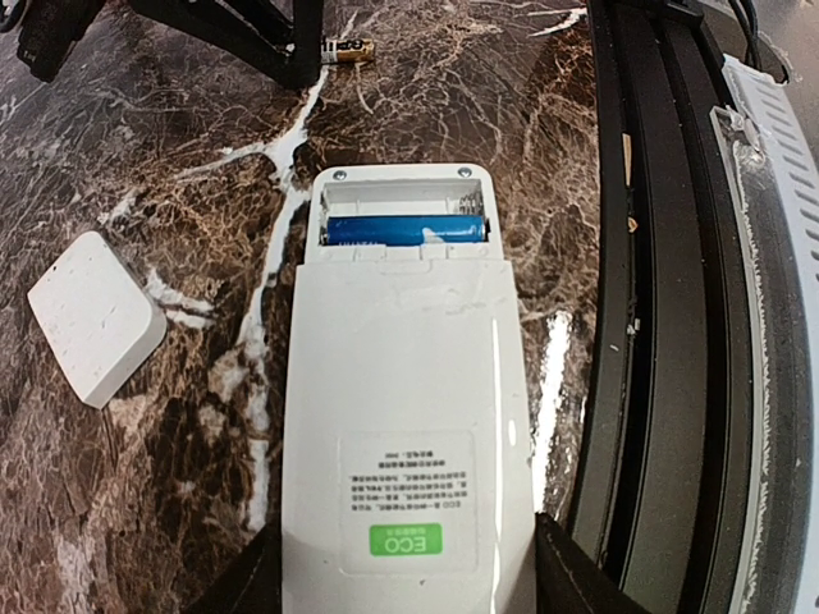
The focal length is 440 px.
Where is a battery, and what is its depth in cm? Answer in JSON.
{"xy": [393, 230], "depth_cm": 11.5}
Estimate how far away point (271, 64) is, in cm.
14.7
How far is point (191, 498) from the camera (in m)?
0.101
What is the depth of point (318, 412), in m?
0.094
